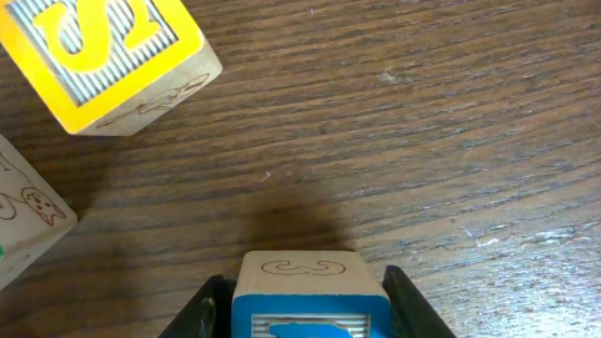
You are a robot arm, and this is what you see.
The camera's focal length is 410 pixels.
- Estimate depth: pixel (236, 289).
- Looking through the camera, pixel (236, 289) is about 8.1 cm away.
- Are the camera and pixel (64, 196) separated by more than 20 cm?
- no
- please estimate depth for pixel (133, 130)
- From the viewpoint of this photo, pixel (133, 130) is 9.9 cm away.
